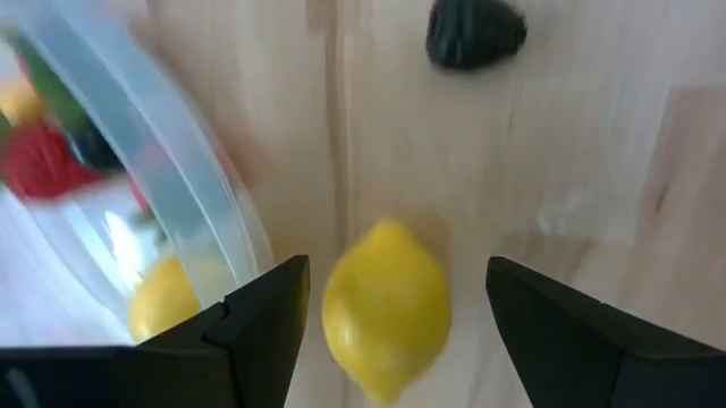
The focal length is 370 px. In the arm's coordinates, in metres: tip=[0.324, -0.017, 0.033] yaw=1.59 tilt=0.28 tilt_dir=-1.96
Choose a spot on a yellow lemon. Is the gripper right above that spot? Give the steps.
Yellow lemon: at (387, 300)
Where the gripper would land: (412, 245)
Offset right in the image ~ -0.006 m
Offset up in the image ~ -0.014 m
Image right, in the arm's axes = (cos(yaw), sin(yaw)) = (cos(1.59), sin(1.59)) = (-0.019, 1.000)
Image up, in the arm's axes = (-sin(yaw), cos(yaw)) = (-1.000, -0.019)
Move = offset right * image right + offset up * image up = -0.006 * (-0.019, 1.000) + (-0.014) * (-1.000, -0.019) = (0.014, -0.006) m
New position = tip + move = (0.324, -0.017) + (0.014, -0.006) = (0.338, -0.023) m
Length of the move = sqrt(0.014**2 + (-0.006)**2) = 0.015 m
Lined up (within 0.02 m)? 0.015 < 0.02, so yes
